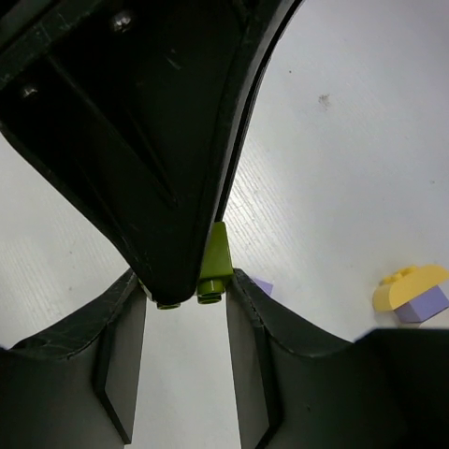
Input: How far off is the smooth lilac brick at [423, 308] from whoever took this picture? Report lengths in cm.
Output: 31.0 centimeters, roughly.
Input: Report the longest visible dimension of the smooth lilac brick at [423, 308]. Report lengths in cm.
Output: My estimate is 4.2 centimeters.
